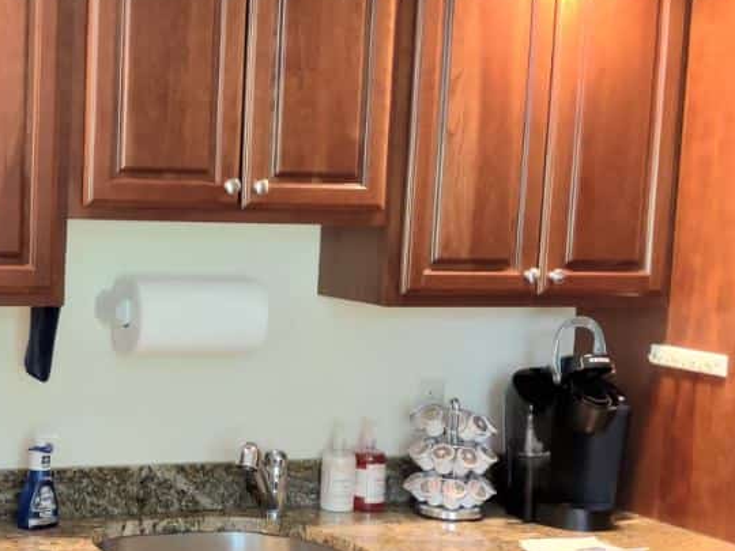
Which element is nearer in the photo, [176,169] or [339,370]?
[176,169]

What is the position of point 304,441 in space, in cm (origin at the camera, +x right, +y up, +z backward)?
(-14, -36, -332)

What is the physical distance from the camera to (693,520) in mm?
3262

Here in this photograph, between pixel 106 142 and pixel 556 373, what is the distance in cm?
121

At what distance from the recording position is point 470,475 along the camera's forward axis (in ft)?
10.9

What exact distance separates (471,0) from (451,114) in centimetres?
23

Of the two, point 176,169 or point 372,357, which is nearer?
point 176,169

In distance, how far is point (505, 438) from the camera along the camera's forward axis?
350 cm

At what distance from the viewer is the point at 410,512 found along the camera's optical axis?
334 cm

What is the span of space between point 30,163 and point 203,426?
807 millimetres

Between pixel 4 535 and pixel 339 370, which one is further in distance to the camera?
pixel 339 370

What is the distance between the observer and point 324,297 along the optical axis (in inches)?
130

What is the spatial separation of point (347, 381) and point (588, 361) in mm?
508

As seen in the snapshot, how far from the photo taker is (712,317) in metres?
3.21

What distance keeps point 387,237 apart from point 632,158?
0.56 meters

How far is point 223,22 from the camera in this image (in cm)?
279

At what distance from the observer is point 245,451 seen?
10.4 ft

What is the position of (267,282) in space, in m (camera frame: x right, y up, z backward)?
(-0.21, -0.01, -3.23)

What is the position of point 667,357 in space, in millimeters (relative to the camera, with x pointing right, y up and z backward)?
(616, -172, -3313)

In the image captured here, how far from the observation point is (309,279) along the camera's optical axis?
329cm

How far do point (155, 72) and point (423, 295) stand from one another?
721 millimetres
